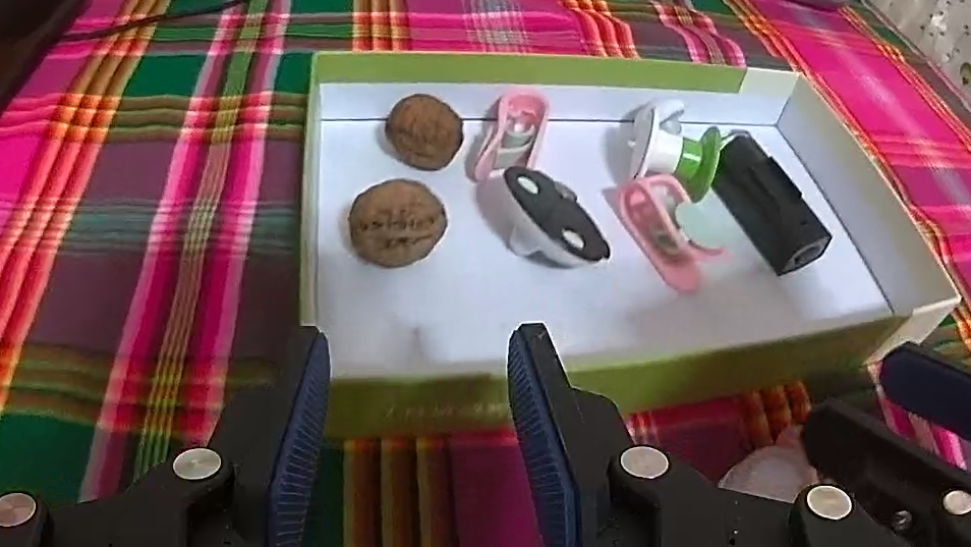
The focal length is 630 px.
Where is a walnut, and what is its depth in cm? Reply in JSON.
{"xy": [397, 219], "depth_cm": 19.6}
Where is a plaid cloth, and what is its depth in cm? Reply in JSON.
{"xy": [47, 320], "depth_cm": 18.4}
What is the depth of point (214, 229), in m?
0.218
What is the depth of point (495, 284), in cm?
21.0
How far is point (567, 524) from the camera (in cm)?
7.0
